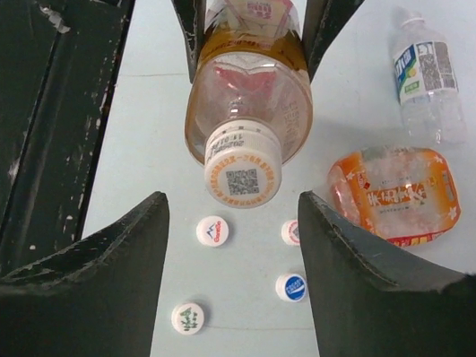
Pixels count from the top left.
If the robot must leave behind whichever item appears nearer the top of the photo, which of the cap at (186, 313) or the printed code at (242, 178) does it take? The cap
If the items were numbered upward starting from the bottom of the picture, which of the printed code or the cap at (186, 313) gets the smaller number? The cap
